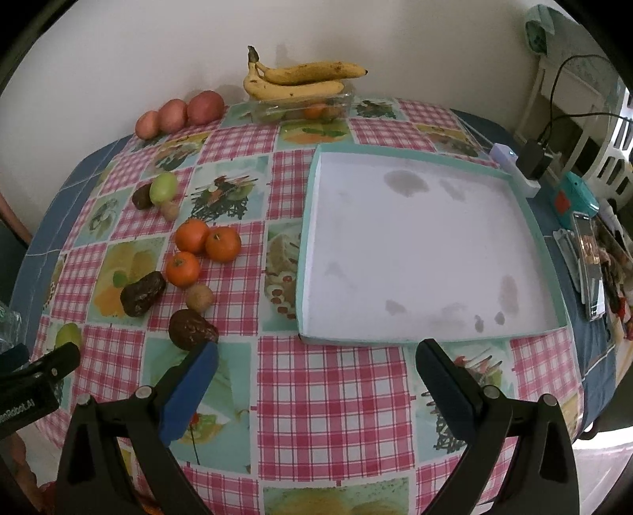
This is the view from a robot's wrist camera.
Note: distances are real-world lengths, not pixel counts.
Measured point to point, pixel x=158, y=342 and pixel x=318, y=430 are 171 millimetres apart.
Pixel x=332, y=352 lies at a distance from pixel x=273, y=107 of about 374 millimetres.
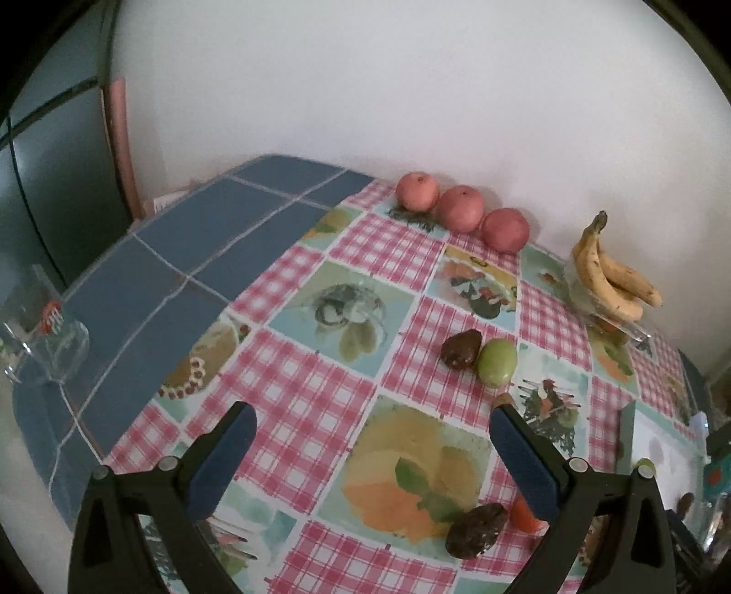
Measured point to point, pixel x=520, y=537 and pixel x=456, y=230 are 417 millimetres apart.
Pixel x=241, y=495 lies at a distance from pixel x=234, y=286 of about 217 millimetres.
